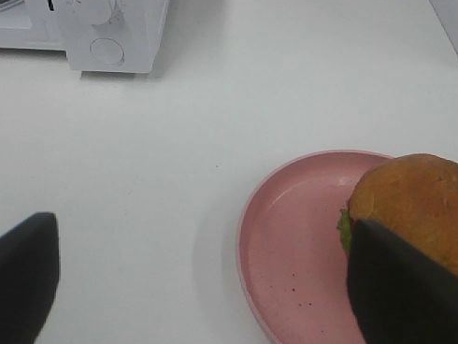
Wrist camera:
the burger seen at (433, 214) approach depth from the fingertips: 6 in
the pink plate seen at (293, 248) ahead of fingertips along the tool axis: 9 in
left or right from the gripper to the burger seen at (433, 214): right
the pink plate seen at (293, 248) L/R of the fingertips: right
